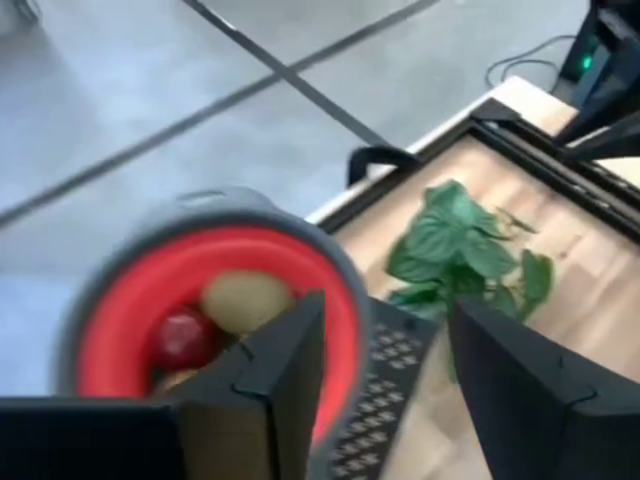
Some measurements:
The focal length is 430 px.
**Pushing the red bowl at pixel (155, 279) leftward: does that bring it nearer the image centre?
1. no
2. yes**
1

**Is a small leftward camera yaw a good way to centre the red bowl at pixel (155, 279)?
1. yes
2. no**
1

